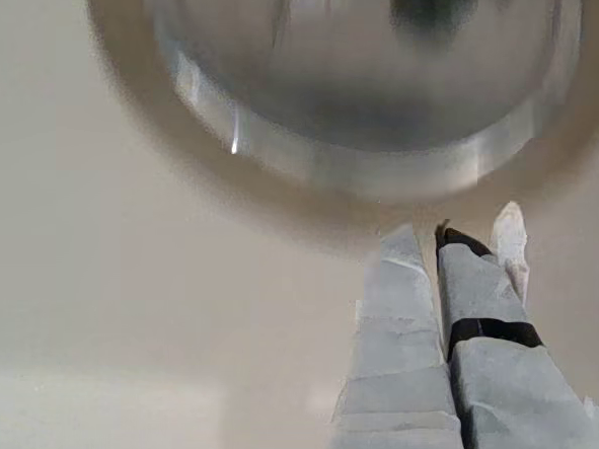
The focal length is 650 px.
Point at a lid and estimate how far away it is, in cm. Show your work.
Pixel: (360, 83)
Edge pixels: (163, 56), (578, 56)
Size in pixels = 578 - 163 = 415 px
True size ≈ 23.6 cm
Depth = focal length * true size / size in pixels = 650 * 23.6 / 415 = 37.0 cm
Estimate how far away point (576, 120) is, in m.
0.38
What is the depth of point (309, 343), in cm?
33.6
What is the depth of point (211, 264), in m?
0.33
